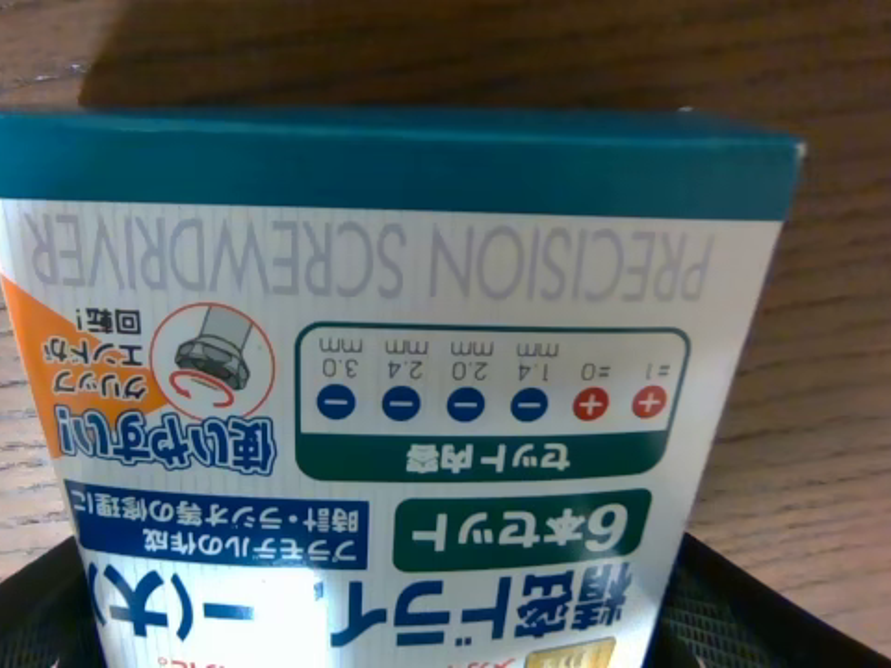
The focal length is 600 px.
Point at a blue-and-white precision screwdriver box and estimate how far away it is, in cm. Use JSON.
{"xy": [374, 279], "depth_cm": 5.2}
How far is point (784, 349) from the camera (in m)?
0.082
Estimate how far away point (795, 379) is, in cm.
8.4
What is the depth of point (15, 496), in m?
0.098
